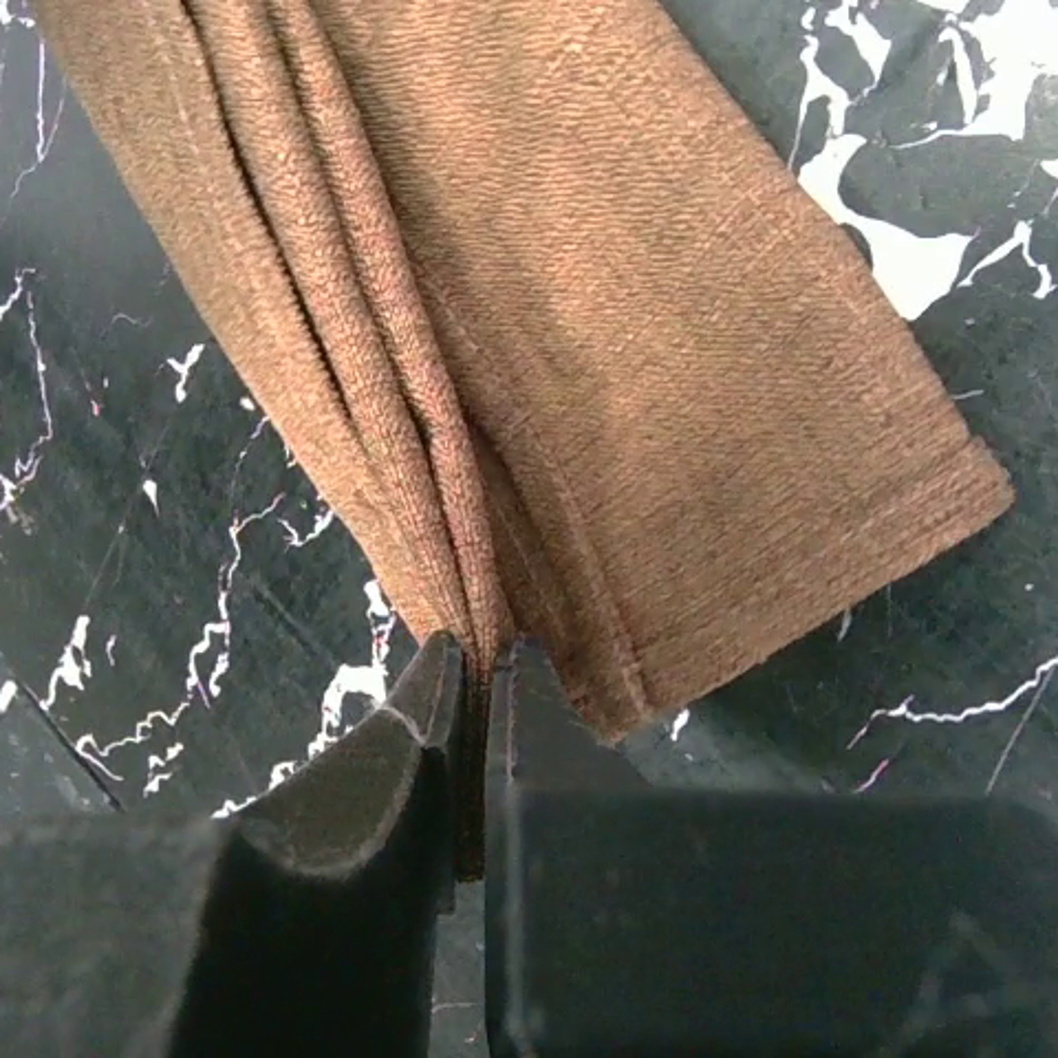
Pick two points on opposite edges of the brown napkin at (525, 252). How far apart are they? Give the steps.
True span ≈ 9.4 cm
Edges: (273, 420), (740, 111)
Apparent span = sqrt((740 - 273)^2 + (420 - 111)^2) = 560 px
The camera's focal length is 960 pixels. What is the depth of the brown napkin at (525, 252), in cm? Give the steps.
Depth = focal length * true span / apparent span = 960 * 9.4 / 560 = 16.1 cm
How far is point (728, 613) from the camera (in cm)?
15.9
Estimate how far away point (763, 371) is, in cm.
14.7
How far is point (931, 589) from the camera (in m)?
0.147
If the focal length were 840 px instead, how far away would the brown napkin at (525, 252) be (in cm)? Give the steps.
Depth = focal length * true span / apparent span = 840 * 9.4 / 560 = 14.1 cm
